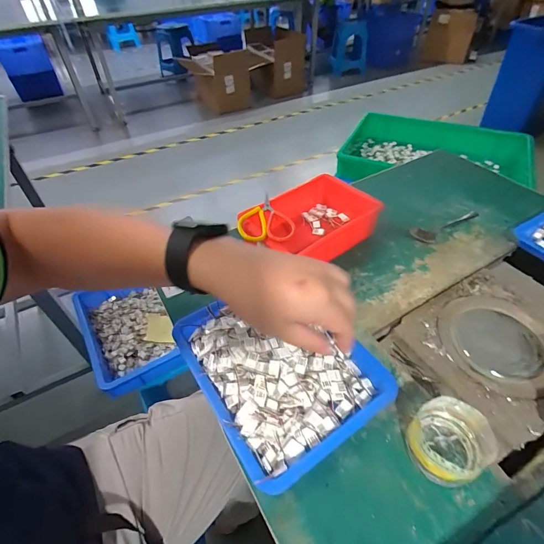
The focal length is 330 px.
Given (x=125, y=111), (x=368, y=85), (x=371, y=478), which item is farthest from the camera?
(x=368, y=85)

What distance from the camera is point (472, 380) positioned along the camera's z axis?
14.40 inches

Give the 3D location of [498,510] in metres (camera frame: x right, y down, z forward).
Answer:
(0.198, 0.207, 0.285)

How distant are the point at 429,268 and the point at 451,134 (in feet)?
1.955

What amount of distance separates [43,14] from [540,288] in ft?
7.212

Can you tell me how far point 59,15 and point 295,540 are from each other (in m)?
2.102

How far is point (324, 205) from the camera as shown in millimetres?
579

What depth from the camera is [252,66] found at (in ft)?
7.273

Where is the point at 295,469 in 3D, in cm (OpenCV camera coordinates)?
(2.1, 17.5, 29.1)

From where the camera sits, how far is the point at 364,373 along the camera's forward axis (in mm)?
370

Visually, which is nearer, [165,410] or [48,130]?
[165,410]

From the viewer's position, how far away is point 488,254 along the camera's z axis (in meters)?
0.495

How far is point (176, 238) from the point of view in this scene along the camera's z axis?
0.875 feet

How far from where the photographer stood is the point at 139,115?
6.941 feet

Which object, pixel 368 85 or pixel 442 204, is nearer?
pixel 442 204

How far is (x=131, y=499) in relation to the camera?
44.3 cm

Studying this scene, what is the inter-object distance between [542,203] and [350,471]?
1.819 feet

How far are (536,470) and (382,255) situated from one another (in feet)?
0.989

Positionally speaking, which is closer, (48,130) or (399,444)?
(399,444)

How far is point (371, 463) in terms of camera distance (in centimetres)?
31.4

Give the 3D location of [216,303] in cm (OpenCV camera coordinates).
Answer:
(-7.0, 4.0, 41.5)

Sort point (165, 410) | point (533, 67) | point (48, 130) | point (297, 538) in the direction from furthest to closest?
point (48, 130) > point (533, 67) > point (165, 410) > point (297, 538)

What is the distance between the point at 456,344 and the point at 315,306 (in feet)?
0.809
